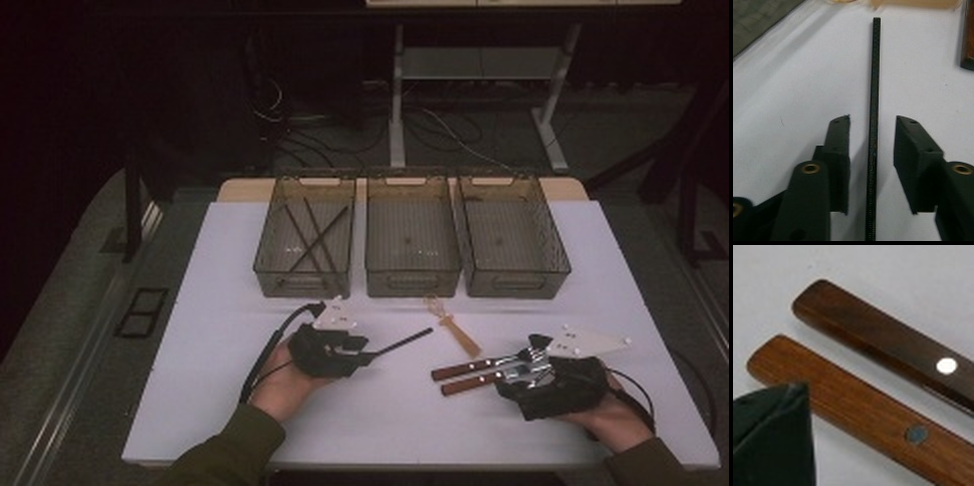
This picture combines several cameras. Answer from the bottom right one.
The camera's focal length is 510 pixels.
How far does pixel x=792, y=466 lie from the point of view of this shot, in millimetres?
about 83 millimetres
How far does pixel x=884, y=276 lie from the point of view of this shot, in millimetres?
about 191 millimetres
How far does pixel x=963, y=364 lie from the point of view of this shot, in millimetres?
about 146 millimetres
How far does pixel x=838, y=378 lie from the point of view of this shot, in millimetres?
about 154 millimetres
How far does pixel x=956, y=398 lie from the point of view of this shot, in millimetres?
about 143 millimetres
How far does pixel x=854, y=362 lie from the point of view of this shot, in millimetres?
about 169 millimetres
